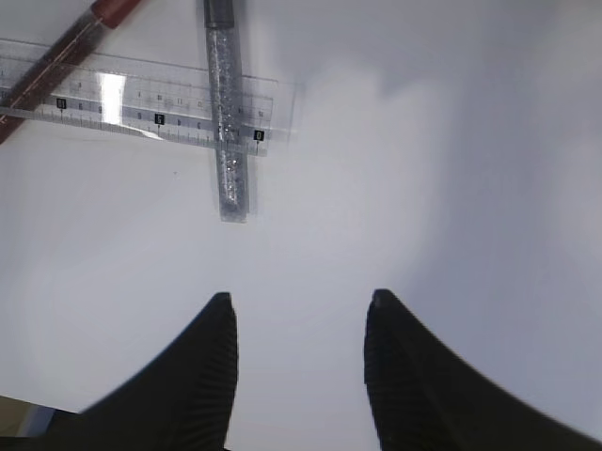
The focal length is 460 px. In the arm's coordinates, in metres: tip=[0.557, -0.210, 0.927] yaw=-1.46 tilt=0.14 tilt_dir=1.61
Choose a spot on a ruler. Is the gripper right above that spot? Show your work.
Ruler: pixel (114, 94)
Where the gripper would land: (329, 156)
Gap right in the picture ≈ -0.106 m
Gap up in the picture ≈ 0.030 m
Picture right, in the arm's axes = (cos(yaw), sin(yaw)) = (cos(-1.46), sin(-1.46)) = (0.111, -0.994)
Picture up, in the arm's axes = (-sin(yaw), cos(yaw)) = (0.994, 0.111)
Move = gap right × picture right + gap up × picture up = -0.106 × (0.111, -0.994) + 0.030 × (0.994, 0.111) = (0.018, 0.109) m
New position = tip + move = (0.557, -0.210) + (0.018, 0.109) = (0.575, -0.101) m
Length of the move = √(0.018² + 0.109²) = 0.110 m
Lined up (within 0.02 m)? 0.110 ≥ 0.02, so no
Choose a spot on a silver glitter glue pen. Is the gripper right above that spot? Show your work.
Silver glitter glue pen: pixel (222, 38)
Where the gripper would land: (329, 156)
Gap right in the picture ≈ -0.051 m
Gap up in the picture ≈ 0.057 m
Picture right, in the arm's axes = (cos(yaw), sin(yaw)) = (cos(-1.46), sin(-1.46)) = (0.111, -0.994)
Picture up, in the arm's axes = (-sin(yaw), cos(yaw)) = (0.994, 0.111)
Move = gap right × picture right + gap up × picture up = -0.051 × (0.111, -0.994) + 0.057 × (0.994, 0.111) = (0.051, 0.057) m
New position = tip + move = (0.557, -0.210) + (0.051, 0.057) = (0.608, -0.153) m
Length of the move = √(0.051² + 0.057²) = 0.076 m
Lined up (within 0.02 m)? 0.076 ≥ 0.02, so no
